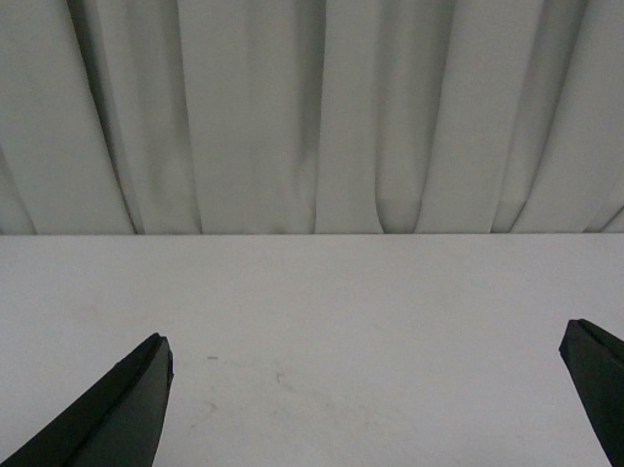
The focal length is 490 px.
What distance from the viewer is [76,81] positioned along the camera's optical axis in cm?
47.3

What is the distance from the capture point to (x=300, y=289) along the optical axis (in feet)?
1.782

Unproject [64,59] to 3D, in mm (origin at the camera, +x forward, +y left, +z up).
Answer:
(458, 236, 166)

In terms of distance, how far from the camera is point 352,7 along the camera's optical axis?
1.383 ft

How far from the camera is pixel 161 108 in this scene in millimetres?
504

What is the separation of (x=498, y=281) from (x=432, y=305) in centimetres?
9.4

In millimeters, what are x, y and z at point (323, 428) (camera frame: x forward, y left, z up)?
(389, -9, -155)

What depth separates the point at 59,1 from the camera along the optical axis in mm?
430

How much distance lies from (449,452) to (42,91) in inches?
19.43

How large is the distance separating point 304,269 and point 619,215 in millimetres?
377

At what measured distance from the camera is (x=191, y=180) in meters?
0.550

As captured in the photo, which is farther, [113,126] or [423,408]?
[113,126]

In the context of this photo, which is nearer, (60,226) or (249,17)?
(249,17)

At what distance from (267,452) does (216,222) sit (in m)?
0.286

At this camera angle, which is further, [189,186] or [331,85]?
[189,186]

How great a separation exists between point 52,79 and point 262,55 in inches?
8.22

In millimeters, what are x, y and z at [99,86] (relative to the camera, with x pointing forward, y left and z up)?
(487, 214, 149)

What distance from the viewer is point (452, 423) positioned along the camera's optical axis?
393mm

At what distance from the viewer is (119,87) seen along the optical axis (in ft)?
1.565

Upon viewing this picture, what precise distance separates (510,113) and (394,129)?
0.376ft

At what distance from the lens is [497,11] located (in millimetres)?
426
